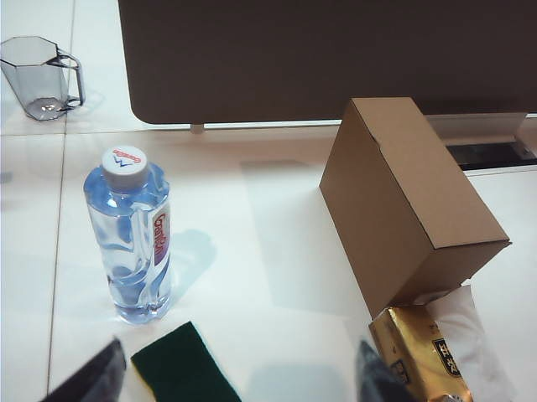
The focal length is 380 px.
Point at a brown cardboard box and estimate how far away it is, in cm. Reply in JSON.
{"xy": [418, 230], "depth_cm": 38.0}
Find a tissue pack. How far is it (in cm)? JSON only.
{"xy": [409, 339], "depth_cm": 42.1}
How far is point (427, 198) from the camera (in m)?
0.400
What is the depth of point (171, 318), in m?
0.446
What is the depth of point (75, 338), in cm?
41.2
